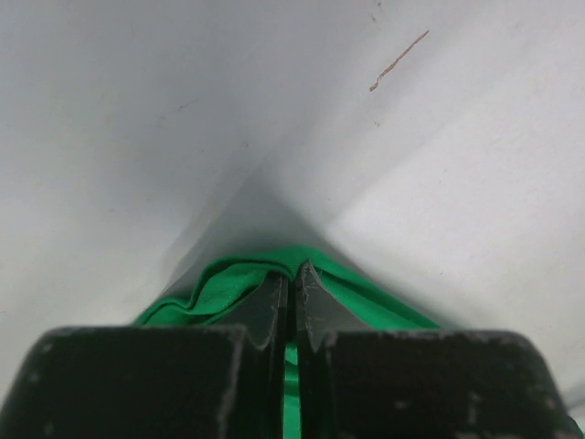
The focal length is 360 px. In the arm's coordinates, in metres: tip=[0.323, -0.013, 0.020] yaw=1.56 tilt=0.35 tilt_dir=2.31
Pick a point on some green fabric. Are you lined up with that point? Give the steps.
Green fabric: pixel (232, 276)
Going straight down, the gripper lands at: (283, 245)
Error right in the image ~ -0.024 m
Error up in the image ~ -0.004 m
Image right, in the arm's axes = (cos(yaw), sin(yaw)) = (cos(1.56), sin(1.56)) = (0.011, 1.000)
Image up, in the arm's axes = (-sin(yaw), cos(yaw)) = (-1.000, 0.011)
Move = error right * image right + error up * image up = -0.024 * (0.011, 1.000) + (-0.004) * (-1.000, 0.011) = (0.004, -0.024) m
Goal = tip + move = (0.323, -0.013) + (0.004, -0.024) = (0.327, -0.037) m
Distance to move = sqrt(0.004**2 + (-0.024)**2) = 0.024 m
Lined up (within 0.02 m)? 0.024 >= 0.02, so no
